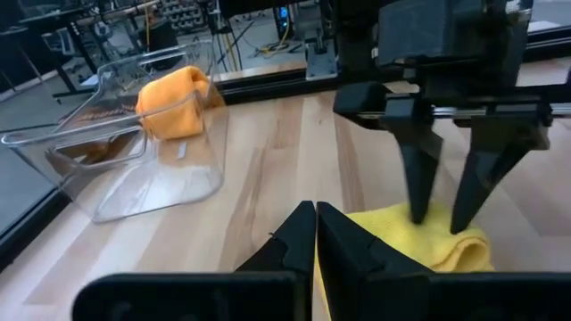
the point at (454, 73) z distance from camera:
0.177 m
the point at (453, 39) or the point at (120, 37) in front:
The point at (453, 39)
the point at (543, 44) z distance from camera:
0.405 m
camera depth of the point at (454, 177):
0.255 m
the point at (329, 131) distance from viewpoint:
0.359 m
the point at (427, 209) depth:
0.204 m
